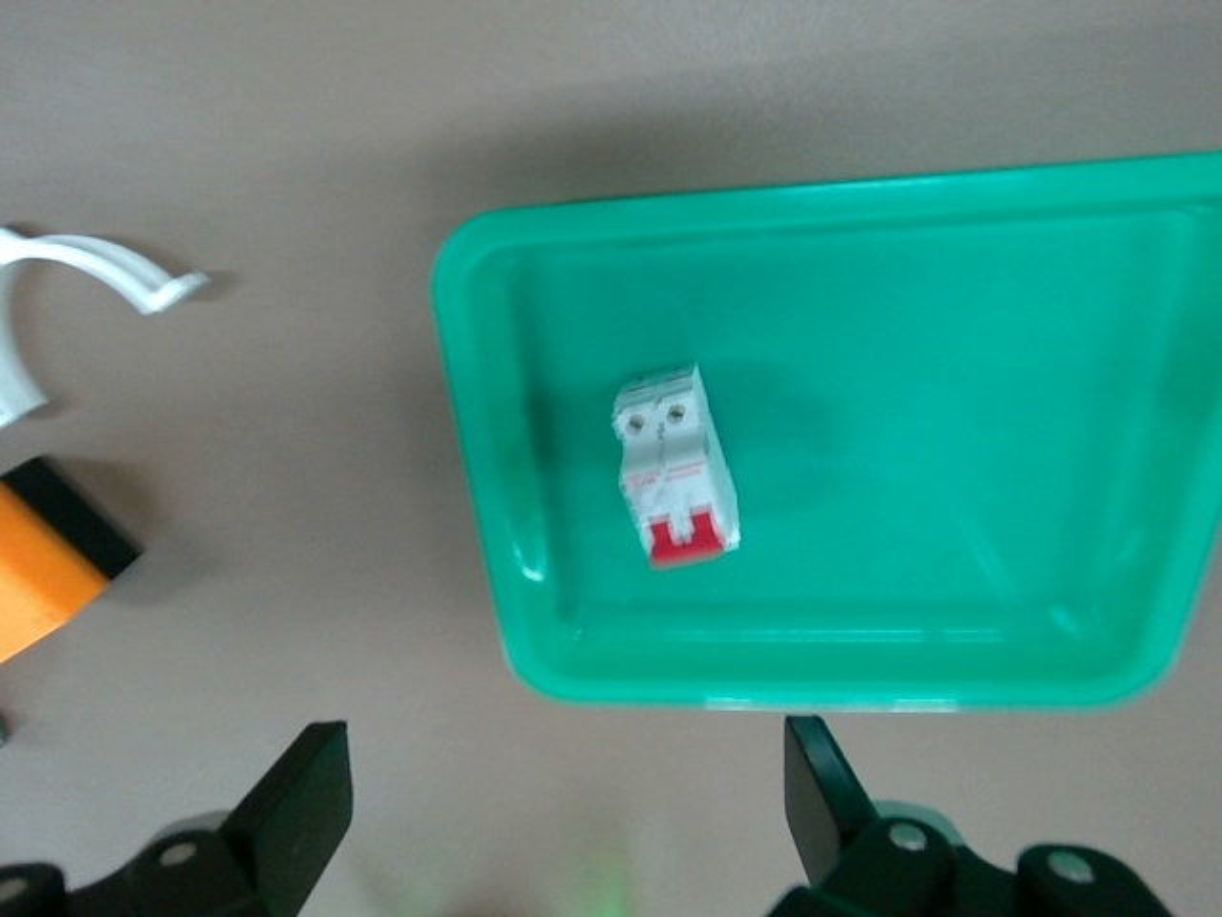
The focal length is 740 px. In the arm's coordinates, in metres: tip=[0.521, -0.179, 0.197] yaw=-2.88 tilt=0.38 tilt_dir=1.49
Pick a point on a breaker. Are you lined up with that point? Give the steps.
Breaker: at (673, 469)
Where the gripper would land: (637, 422)
Offset right in the image ≈ 0.016 m
Offset up in the image ≈ -0.010 m
Image right, in the arm's axes = (cos(yaw), sin(yaw)) = (cos(-2.88), sin(-2.88)) = (-0.966, -0.259)
Image up, in the arm's axes = (-sin(yaw), cos(yaw)) = (0.259, -0.966)
Move = offset right × image right + offset up × image up = 0.016 × (-0.966, -0.259) + (-0.010) × (0.259, -0.966) = (-0.018, 0.006) m
Goal = tip + move = (0.521, -0.179) + (-0.018, 0.006) = (0.503, -0.173) m
Length of the move = √((-0.018)² + 0.006²) = 0.019 m
Lined up (within 0.02 m)? 0.019 < 0.02, so yes
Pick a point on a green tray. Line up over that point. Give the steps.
Green tray: at (468, 384)
Where the gripper would land: (637, 422)
Offset right in the image ≈ -0.078 m
Offset up in the image ≈ 0.007 m
Image right, in the arm's axes = (cos(yaw), sin(yaw)) = (cos(-2.88), sin(-2.88)) = (-0.966, -0.259)
Image up, in the arm's axes = (-sin(yaw), cos(yaw)) = (0.259, -0.966)
Move = offset right × image right + offset up × image up = -0.078 × (-0.966, -0.259) + 0.007 × (0.259, -0.966) = (0.077, 0.013) m
Goal = tip + move = (0.521, -0.179) + (0.077, 0.013) = (0.598, -0.166) m
Length of the move = √(0.077² + 0.013²) = 0.078 m
Lined up before moving (within 0.02 m)? 0.078 ≥ 0.02, so no
